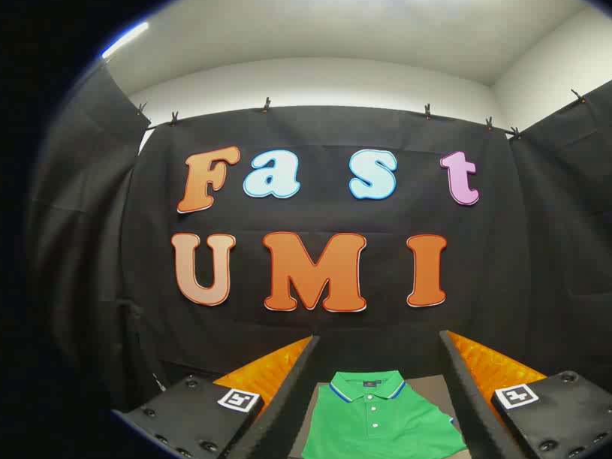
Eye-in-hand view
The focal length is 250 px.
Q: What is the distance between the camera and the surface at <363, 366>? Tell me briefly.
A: Estimated at 77.1 cm.
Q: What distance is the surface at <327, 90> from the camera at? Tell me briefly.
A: About 146.0 cm from the camera.
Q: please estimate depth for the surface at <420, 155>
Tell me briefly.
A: Depth: 94.6 cm.
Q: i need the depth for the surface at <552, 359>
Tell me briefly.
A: The depth is 52.9 cm.
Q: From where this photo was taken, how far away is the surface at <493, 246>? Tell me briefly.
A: 80.6 cm.
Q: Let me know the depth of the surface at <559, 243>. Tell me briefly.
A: About 66.4 cm.
